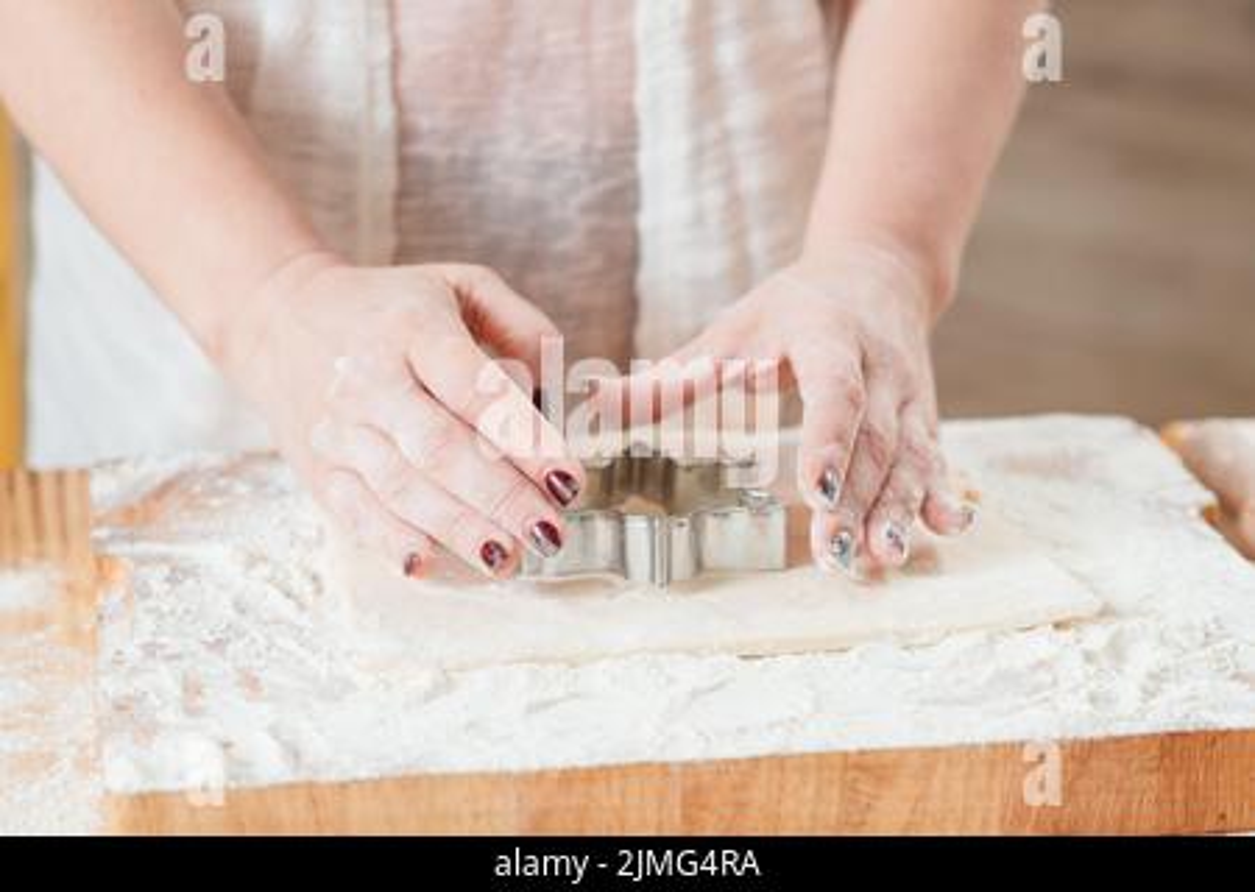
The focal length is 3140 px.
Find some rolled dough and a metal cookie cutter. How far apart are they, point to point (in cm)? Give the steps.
Rolled dough: pixel (712, 606), depth ≈ 138.1 cm
Metal cookie cutter: pixel (667, 522), depth ≈ 139.5 cm
Difference across the image ≈ 4.1 cm
Depth difference = 139.5 - 138.1 = 1.4 cm
Distance = √(difference across the image² + depth difference²) = √(4.1² + 1.4²) = 4.3 cm
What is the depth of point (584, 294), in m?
1.726
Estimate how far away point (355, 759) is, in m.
1.253
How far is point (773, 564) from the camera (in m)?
1.420
